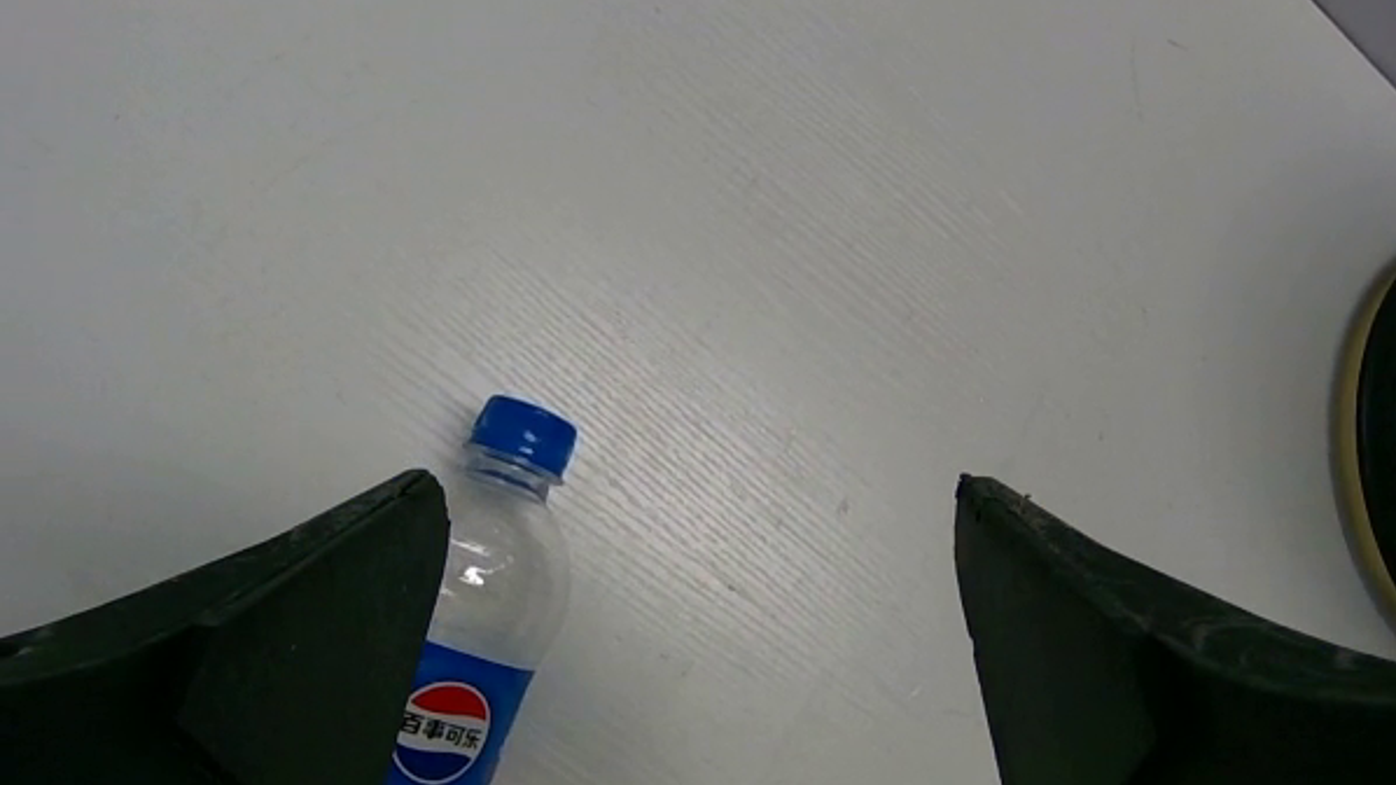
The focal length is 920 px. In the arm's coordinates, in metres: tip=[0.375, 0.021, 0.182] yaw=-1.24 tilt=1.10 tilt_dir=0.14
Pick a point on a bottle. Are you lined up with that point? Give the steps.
Bottle: pixel (505, 587)
Going straight down, the gripper lands at: (560, 525)
Offset right in the picture ~ -0.018 m
Offset up in the picture ~ -0.017 m
Picture right, in the arm's axes = (cos(yaw), sin(yaw)) = (cos(-1.24), sin(-1.24)) = (0.325, -0.946)
Picture up, in the arm's axes = (-sin(yaw), cos(yaw)) = (0.946, 0.325)
Move = offset right * picture right + offset up * picture up = -0.018 * (0.325, -0.946) + (-0.017) * (0.946, 0.325) = (-0.022, 0.012) m
New position = tip + move = (0.375, 0.021) + (-0.022, 0.012) = (0.353, 0.033) m
Length of the move = sqrt((-0.022)**2 + 0.012**2) = 0.025 m
Lined up (within 0.02 m)? 0.025 >= 0.02, so no
